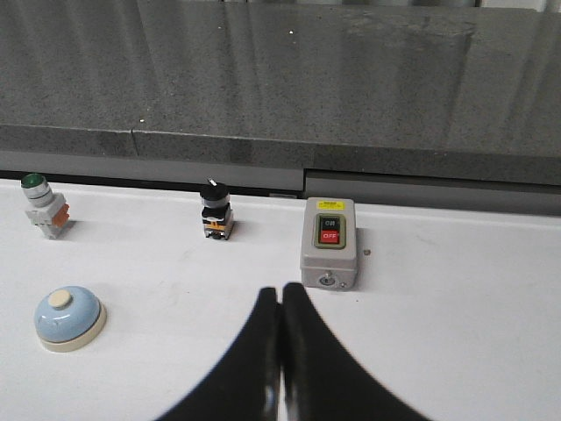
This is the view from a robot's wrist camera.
What's the depth of point <151, 34> in this frame? Answer: Its depth is about 852 mm.
What's the depth of point <152, 148> in this frame? Answer: Its depth is about 563 mm.
What's the depth of point <282, 186> in this frame? Answer: Its depth is about 594 mm.
What's the depth of point <24, 202> in this frame? Answer: Its depth is about 595 mm.
What's the depth of point <40, 376> in this frame? Answer: Its depth is about 394 mm.
What's the depth of point <524, 243> in this frame? Answer: Its depth is about 522 mm.
How far do you reckon point <282, 186> is from point <152, 148>? Answer: That's roughly 179 mm.
Now find how far point <151, 34> is from point <524, 243>. Answer: Roughly 739 mm in a straight line.
